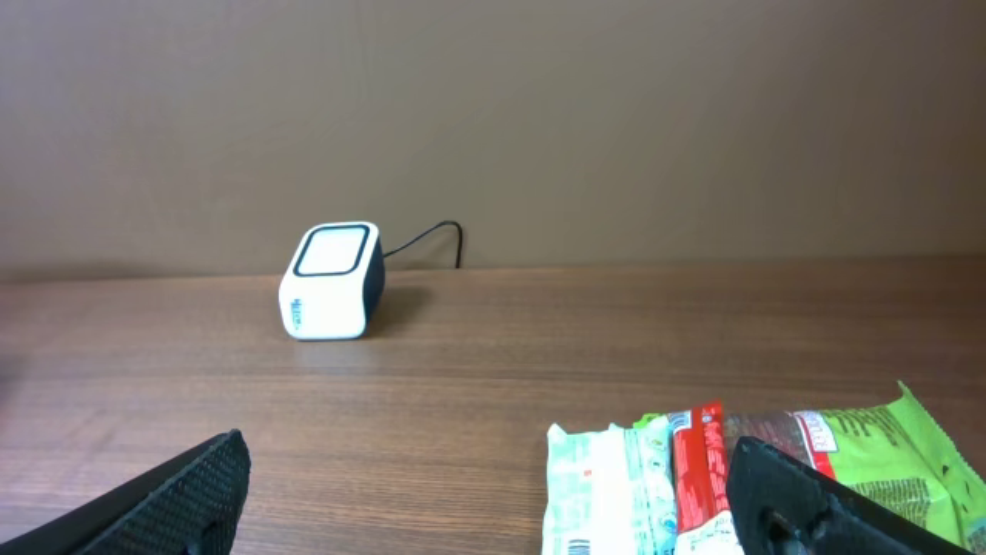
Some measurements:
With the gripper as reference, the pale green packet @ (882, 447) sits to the right.
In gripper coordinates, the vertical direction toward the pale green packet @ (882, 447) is down.
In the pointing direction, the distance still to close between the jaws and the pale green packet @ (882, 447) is 137 mm.
